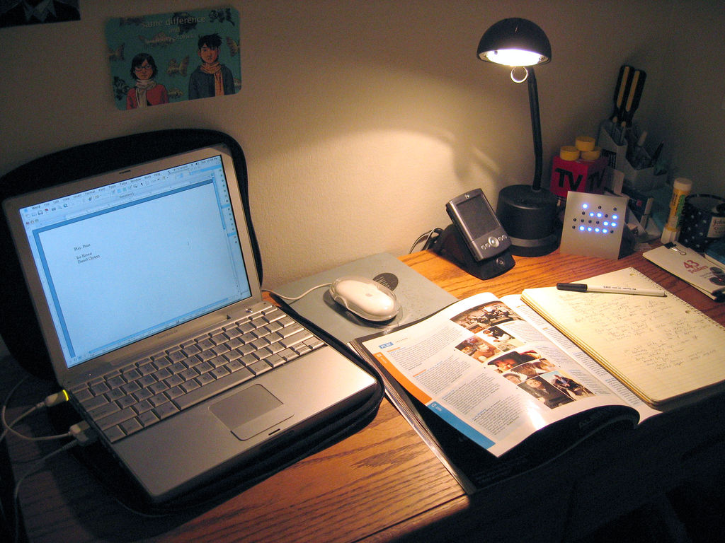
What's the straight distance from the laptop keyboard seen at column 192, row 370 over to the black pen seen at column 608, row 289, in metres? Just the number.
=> 0.532
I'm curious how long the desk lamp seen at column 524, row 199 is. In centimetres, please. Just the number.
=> 32.5
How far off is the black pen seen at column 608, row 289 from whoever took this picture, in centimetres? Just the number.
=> 109.2
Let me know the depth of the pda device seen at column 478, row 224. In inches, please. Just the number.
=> 45.2
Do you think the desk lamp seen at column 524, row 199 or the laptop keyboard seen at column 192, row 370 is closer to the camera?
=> laptop keyboard
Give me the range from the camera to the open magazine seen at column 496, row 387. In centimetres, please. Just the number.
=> 91.2
